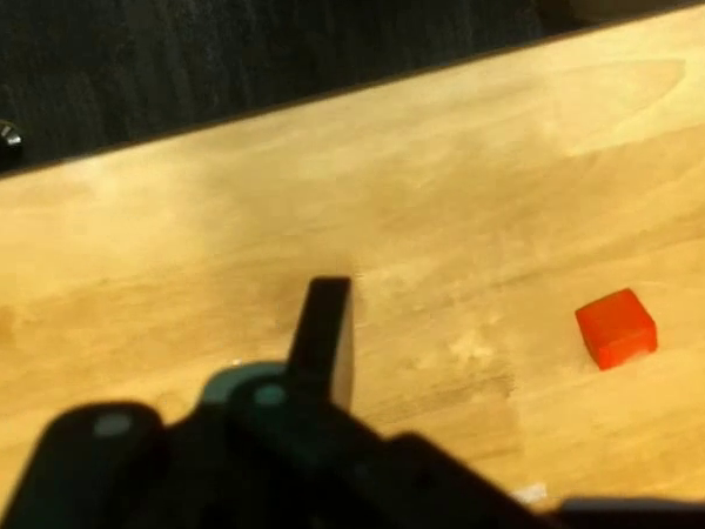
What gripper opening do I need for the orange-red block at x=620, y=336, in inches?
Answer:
1.9 in
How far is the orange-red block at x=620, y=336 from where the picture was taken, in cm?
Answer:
58.2 cm
